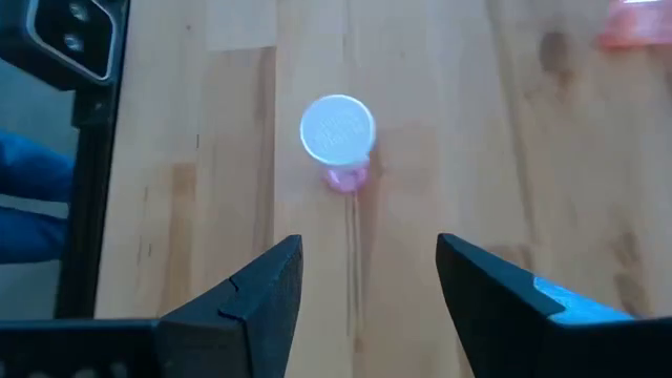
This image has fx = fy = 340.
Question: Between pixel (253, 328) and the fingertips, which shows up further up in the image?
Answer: the fingertips

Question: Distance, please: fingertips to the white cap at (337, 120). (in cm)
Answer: 4.5

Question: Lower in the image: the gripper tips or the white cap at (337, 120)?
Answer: the gripper tips

